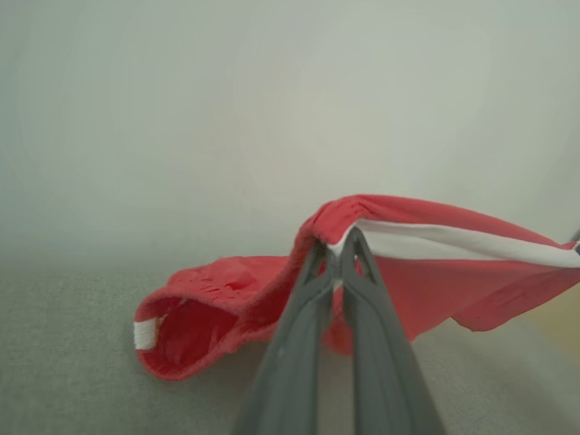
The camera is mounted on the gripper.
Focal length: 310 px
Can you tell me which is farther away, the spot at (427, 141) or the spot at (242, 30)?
Of the spot at (427, 141) and the spot at (242, 30), the more distant from the viewpoint is the spot at (427, 141).

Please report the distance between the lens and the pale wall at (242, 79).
Measured from the camera, the pale wall at (242, 79) is 0.398 m away.

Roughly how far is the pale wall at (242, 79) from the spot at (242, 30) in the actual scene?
The direct distance between the pale wall at (242, 79) and the spot at (242, 30) works out to 0.053 m.

